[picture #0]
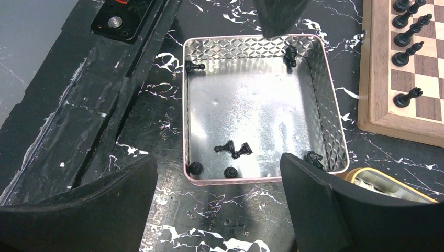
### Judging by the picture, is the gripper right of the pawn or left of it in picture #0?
Left.

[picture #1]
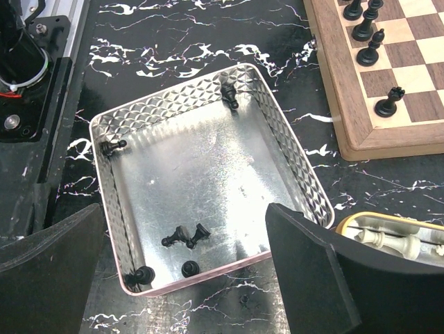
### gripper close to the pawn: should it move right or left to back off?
Left.

